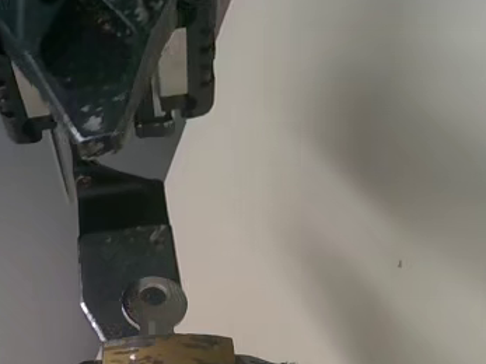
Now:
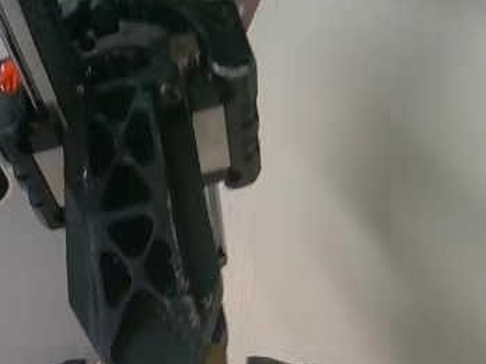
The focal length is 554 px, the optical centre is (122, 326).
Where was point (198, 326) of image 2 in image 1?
moved
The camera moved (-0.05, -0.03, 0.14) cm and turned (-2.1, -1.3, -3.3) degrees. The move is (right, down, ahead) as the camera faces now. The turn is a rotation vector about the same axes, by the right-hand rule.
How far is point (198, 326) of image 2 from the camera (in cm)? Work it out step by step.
Same point in image 1: it moved, so can't triangulate
Estimated depth ~ 8.9 cm
